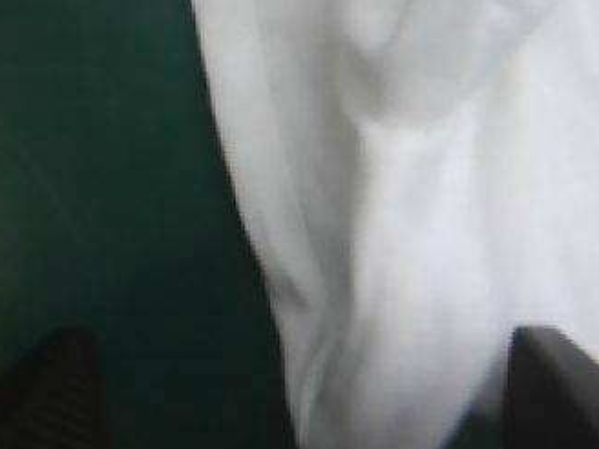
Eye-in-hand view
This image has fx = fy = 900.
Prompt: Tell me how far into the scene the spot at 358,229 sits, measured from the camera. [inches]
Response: 4.9in

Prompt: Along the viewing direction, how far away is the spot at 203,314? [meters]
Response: 0.134m

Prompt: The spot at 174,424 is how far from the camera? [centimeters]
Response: 13.6cm

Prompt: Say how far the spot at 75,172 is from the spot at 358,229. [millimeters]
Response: 42mm

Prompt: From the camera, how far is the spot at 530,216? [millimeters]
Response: 131mm

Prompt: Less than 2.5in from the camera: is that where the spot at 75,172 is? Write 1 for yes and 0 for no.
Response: 0

